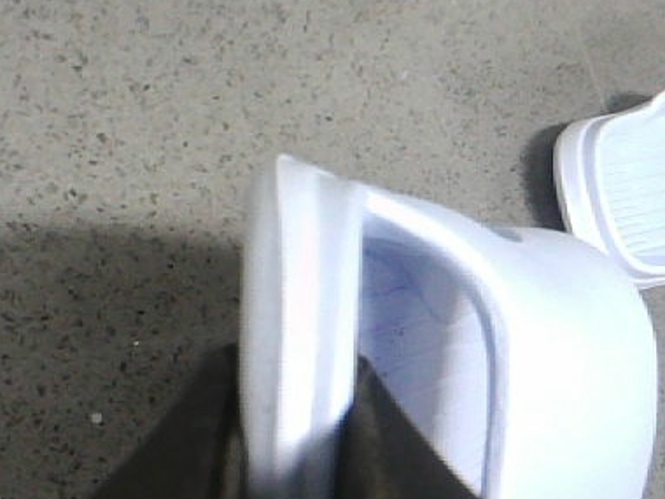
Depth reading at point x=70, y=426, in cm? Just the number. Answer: 22.4
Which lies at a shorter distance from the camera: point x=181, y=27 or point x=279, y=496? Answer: point x=279, y=496
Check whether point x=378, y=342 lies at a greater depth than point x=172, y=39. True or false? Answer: false
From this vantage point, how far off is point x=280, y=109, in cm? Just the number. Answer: 30.9
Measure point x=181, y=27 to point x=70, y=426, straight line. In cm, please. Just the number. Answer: 14.1
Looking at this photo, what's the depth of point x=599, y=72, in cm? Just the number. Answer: 47.6
